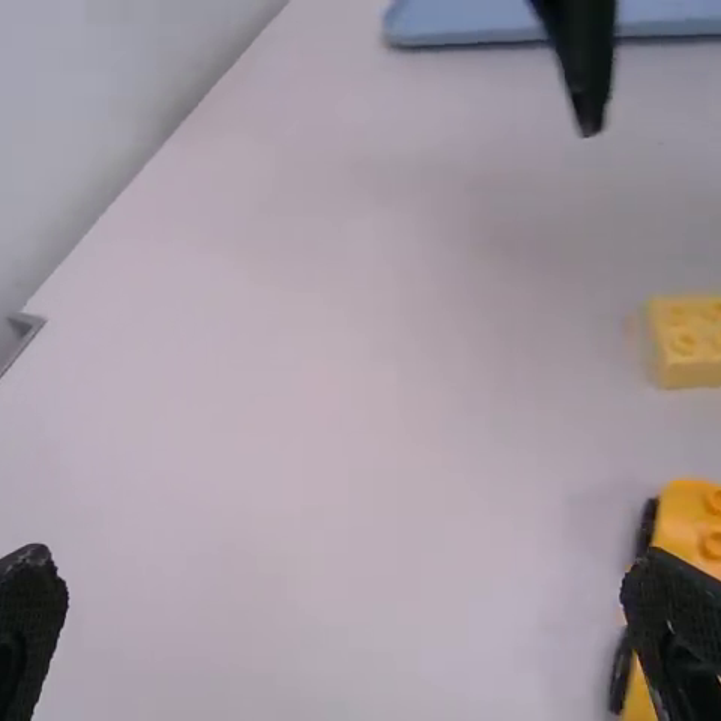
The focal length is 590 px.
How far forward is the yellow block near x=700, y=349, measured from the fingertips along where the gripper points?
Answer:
~15.1 cm
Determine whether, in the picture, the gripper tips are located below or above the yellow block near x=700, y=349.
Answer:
below
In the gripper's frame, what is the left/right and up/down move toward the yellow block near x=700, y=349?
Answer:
right: 15.1 cm, down: 2.8 cm
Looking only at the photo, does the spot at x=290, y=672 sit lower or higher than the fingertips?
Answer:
lower
